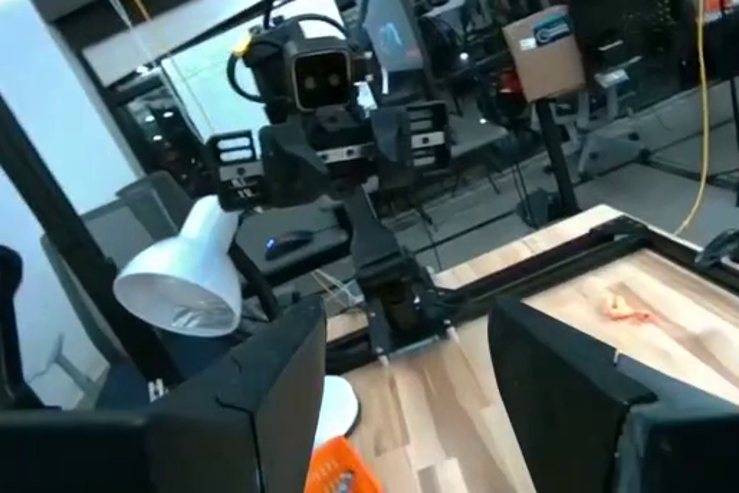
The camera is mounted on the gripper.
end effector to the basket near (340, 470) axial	0.271 metres
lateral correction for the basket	left 0.042 metres
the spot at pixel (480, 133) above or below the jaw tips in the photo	above
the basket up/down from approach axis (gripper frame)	down 0.347 metres
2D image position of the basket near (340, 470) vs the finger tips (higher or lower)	lower
